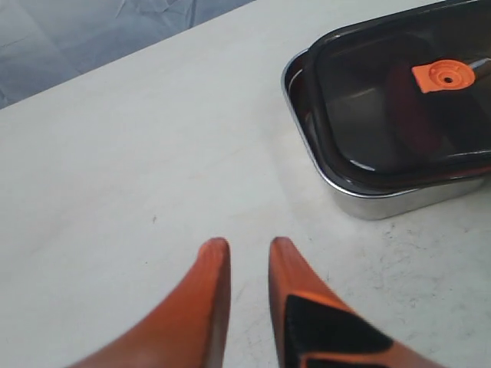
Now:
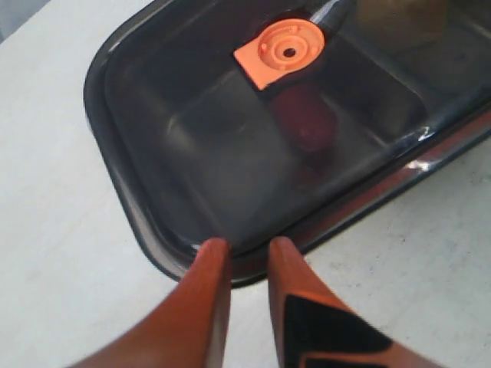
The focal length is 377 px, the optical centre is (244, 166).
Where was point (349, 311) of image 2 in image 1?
on the gripper
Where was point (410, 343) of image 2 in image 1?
[450, 292]
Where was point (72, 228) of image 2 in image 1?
[228, 156]
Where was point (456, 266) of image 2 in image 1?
out of view
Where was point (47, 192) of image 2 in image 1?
[215, 128]
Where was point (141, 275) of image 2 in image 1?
[270, 198]
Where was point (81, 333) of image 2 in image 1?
[222, 219]
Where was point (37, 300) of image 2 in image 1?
[195, 192]
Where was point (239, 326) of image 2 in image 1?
[332, 248]
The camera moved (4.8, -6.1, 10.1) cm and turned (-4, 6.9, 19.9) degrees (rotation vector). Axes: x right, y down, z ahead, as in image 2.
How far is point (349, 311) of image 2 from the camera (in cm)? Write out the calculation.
Match in image 1: it moves with the camera, so can't triangulate
Depth by eye ~ 7.7 cm
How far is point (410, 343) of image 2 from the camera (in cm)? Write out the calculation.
Match in image 1: (450, 292)
Lens distortion: small
Without the rotation = (450, 292) rotated by (4, -6.9, -19.9) degrees = (416, 193)
Disparity in y = 193 - 343 = -150 px
Pixels from centre = 193 - 166 = 27 px
Depth = (focal length * move down - pixels from centre * move ahead) / disparity = (377 * (-6.1) - 27 * 10.1) / (-150) = (-2299.7 - 272.7) / (-150) = -2572.4 / (-150) = 17.1 cm
